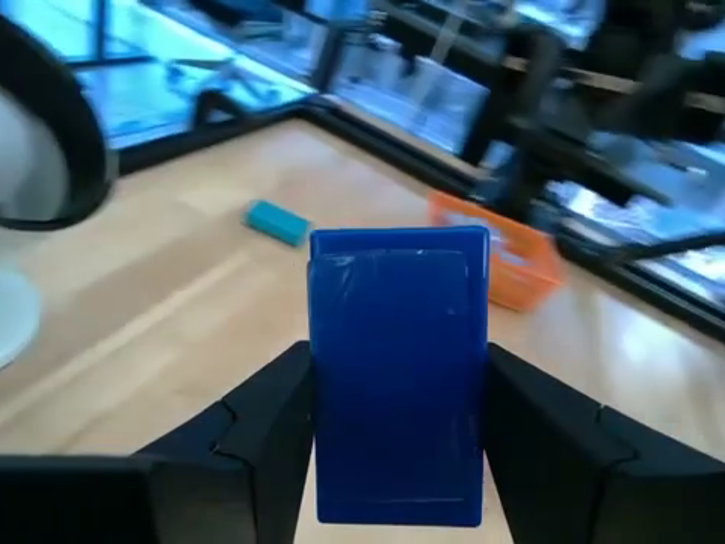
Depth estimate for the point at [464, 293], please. 3.7 in
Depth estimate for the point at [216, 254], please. 17.6 in
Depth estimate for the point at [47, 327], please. 12.7 in
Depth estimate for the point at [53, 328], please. 12.7 in
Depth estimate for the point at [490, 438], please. 3.6 in
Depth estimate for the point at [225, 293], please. 16.2 in
